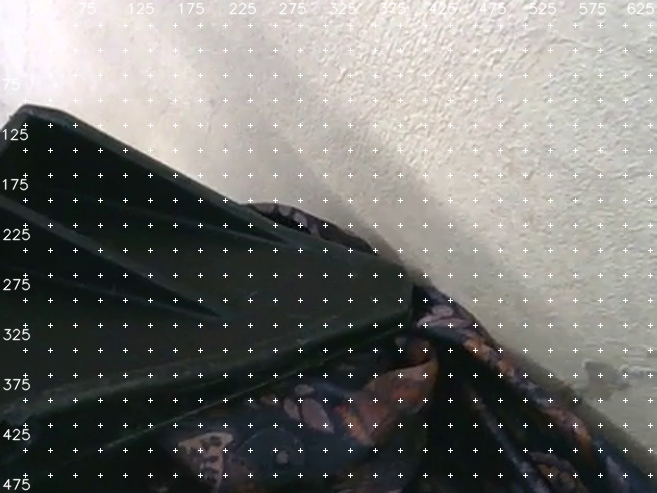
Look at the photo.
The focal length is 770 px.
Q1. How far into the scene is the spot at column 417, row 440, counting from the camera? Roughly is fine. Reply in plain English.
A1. 0.15 m or so.

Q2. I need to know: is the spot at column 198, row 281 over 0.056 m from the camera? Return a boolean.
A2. True

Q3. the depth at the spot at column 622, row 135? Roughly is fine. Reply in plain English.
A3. 0.11 m from the camera.

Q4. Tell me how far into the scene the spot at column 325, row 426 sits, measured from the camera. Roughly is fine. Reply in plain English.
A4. Close to 0.13 m.

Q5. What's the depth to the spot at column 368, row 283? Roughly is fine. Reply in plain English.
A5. 0.14 m, roughly.

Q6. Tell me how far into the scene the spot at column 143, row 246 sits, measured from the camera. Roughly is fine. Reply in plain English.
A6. I'd say 0.14 m.

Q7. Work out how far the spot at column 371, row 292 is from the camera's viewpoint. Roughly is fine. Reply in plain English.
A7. I'd estimate 0.14 m.

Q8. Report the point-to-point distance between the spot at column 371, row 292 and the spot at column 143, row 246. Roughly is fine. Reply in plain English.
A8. About 0.04 m, straight-line.

